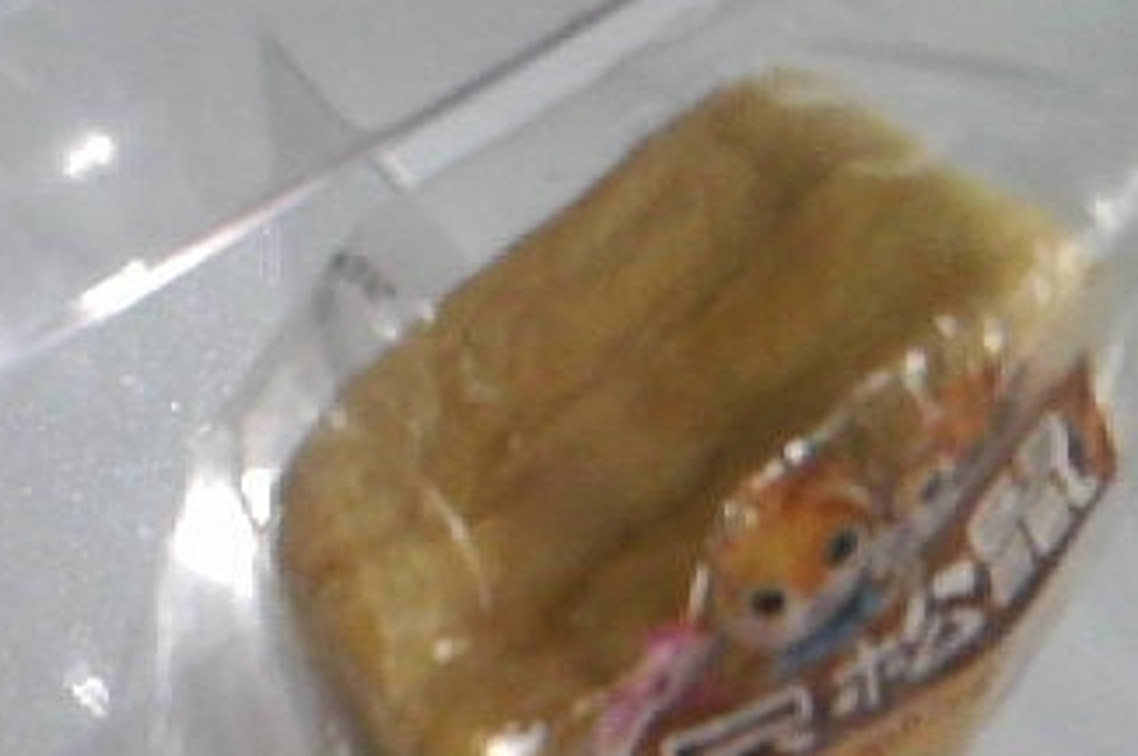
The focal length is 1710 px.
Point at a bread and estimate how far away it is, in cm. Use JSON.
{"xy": [670, 463], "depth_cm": 13.0}
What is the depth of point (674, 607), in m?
0.123
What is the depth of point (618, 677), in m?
0.122
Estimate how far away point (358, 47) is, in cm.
37.6
